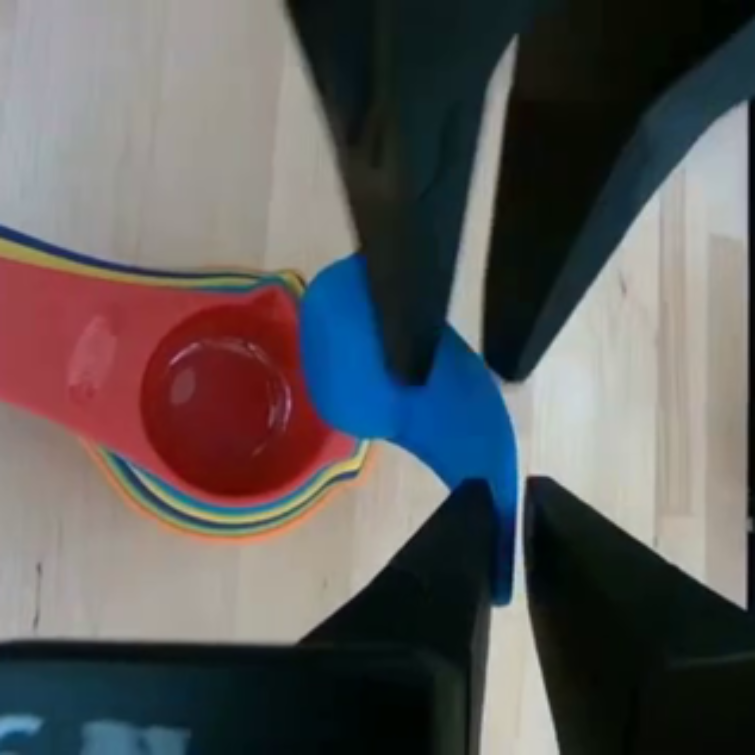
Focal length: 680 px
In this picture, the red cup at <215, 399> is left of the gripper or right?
Left.

